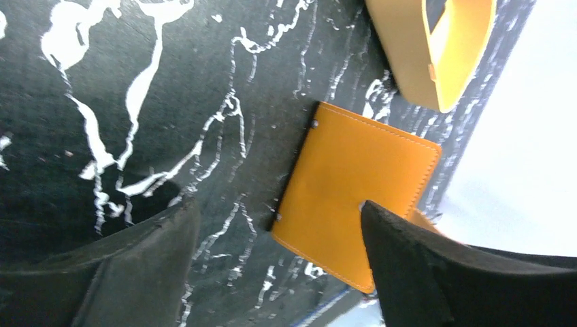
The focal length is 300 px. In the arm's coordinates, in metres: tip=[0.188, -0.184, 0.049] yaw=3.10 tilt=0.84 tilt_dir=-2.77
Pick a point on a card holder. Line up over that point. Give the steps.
Card holder: pixel (365, 161)
Going straight down, the gripper lands at: (233, 172)
Error right in the picture ≈ 0.069 m
Error up in the picture ≈ -0.003 m
Picture right, in the arm's axes = (cos(yaw), sin(yaw)) = (cos(3.10), sin(3.10)) = (-0.999, 0.042)
Picture up, in the arm's axes = (-sin(yaw), cos(yaw)) = (-0.042, -0.999)
Move = error right × picture right + error up × picture up = 0.069 × (-0.999, 0.042) + (-0.003) × (-0.042, -0.999) = (-0.069, 0.006) m
Target = tip + move = (0.188, -0.184) + (-0.069, 0.006) = (0.119, -0.178) m
Distance to move = √((-0.069)² + 0.006²) = 0.069 m
Lined up before moving (within 0.02 m)? 0.069 ≥ 0.02, so no
